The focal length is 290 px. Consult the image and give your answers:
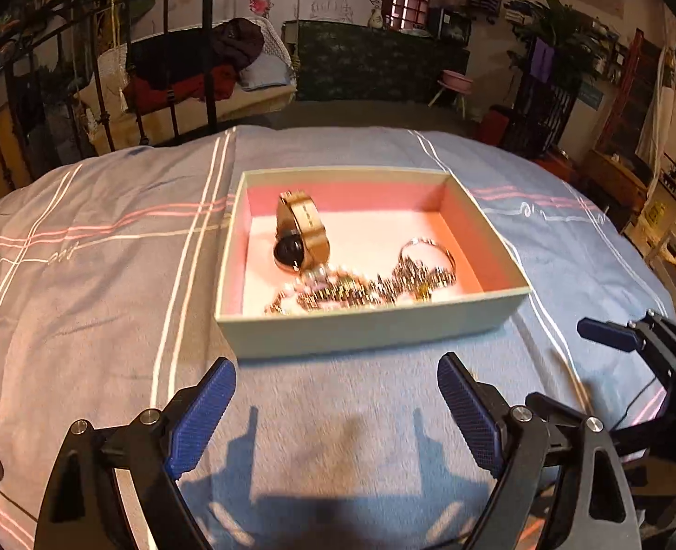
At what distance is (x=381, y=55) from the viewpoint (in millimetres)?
1968

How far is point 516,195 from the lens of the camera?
34.2cm

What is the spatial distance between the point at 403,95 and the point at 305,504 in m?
2.976

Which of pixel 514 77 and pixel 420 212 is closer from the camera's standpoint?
pixel 420 212

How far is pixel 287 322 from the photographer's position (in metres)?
0.144

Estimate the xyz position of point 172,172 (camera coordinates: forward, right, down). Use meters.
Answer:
(0.322, -0.225, -0.140)

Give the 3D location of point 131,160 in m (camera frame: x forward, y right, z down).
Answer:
(0.350, -0.339, -0.190)

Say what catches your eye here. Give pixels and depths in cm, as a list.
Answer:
- gold watch (303, 238): 18.7 cm
- pale green box (371, 324): 15.6 cm
- blue bedspread (106, 301): 18.8 cm

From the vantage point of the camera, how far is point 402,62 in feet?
6.812

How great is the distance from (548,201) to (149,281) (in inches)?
21.41

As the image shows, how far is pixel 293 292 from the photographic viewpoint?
0.208m

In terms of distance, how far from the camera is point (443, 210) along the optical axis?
0.926ft

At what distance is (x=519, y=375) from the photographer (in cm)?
17.2

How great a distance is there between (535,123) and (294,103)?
77.72 inches

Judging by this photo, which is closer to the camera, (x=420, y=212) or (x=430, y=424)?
(x=430, y=424)

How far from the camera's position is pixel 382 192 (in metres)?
0.266

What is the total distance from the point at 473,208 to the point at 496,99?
301.4cm

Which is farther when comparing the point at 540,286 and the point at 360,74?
the point at 360,74
